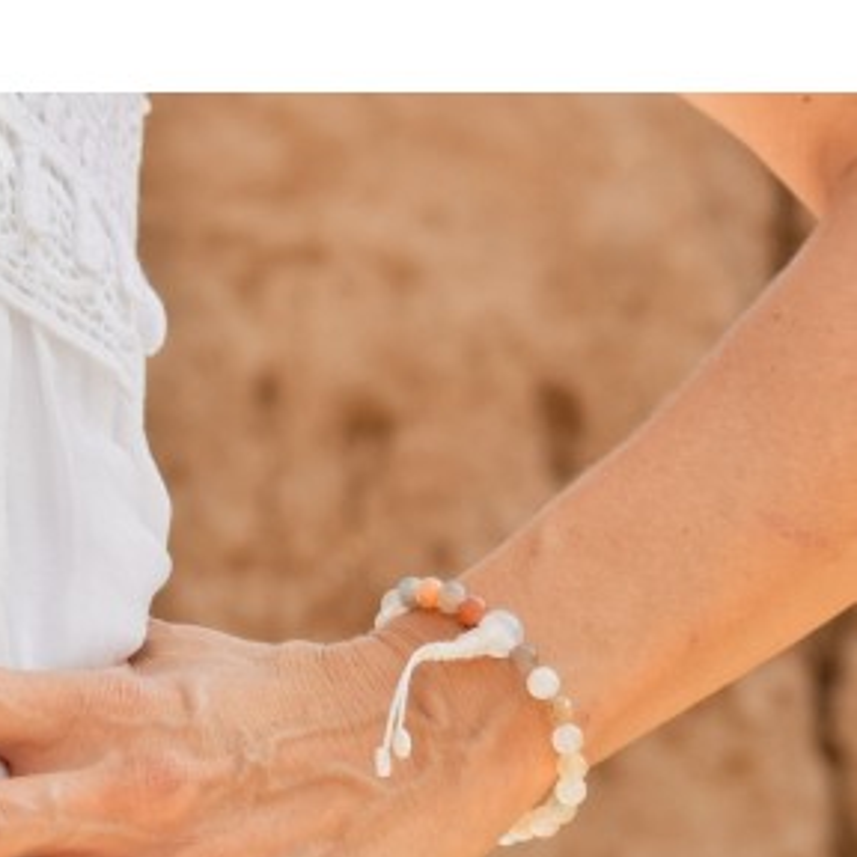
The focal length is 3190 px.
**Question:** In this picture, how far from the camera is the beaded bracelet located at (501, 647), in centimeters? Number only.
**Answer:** 69.0

